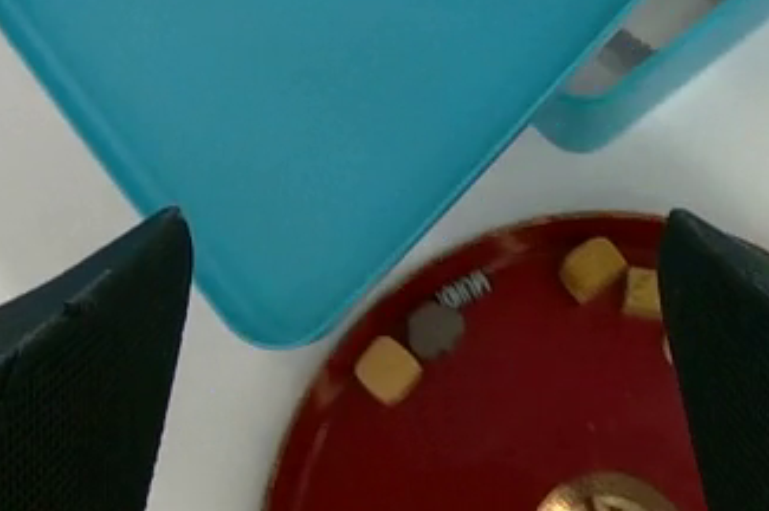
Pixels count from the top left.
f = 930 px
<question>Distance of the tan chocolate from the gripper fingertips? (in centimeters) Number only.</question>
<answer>29.6</answer>
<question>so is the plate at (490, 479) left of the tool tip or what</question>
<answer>No</answer>
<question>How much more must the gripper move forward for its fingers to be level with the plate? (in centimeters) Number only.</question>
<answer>6.3</answer>
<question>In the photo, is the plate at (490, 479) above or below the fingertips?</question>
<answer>Below</answer>
